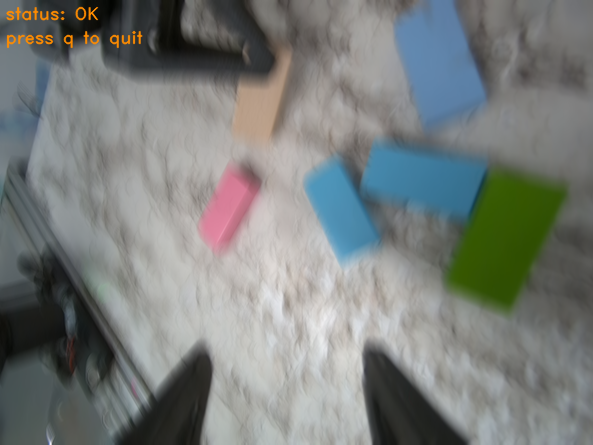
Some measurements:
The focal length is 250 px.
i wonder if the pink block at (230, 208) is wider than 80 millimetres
no
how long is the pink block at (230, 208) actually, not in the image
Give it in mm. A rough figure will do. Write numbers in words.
sixty-three millimetres
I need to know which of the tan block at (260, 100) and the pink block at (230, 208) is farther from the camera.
the pink block
